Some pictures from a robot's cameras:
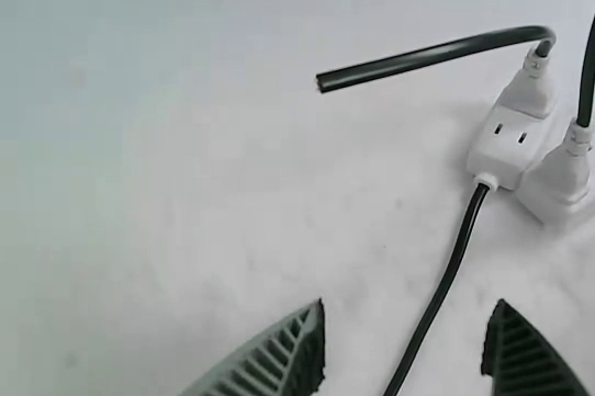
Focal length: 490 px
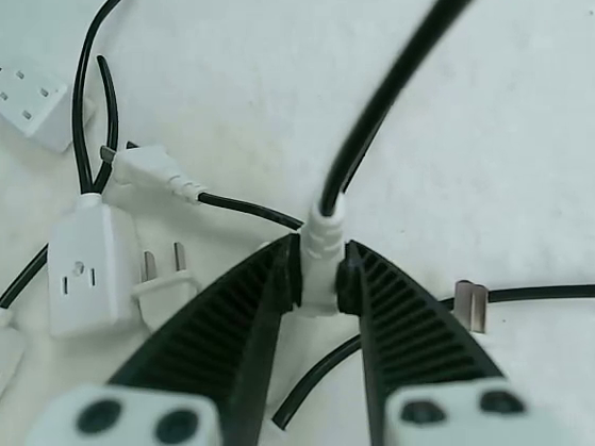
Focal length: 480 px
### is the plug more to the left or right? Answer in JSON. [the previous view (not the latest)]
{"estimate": "right"}

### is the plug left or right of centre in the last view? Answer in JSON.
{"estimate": "left"}

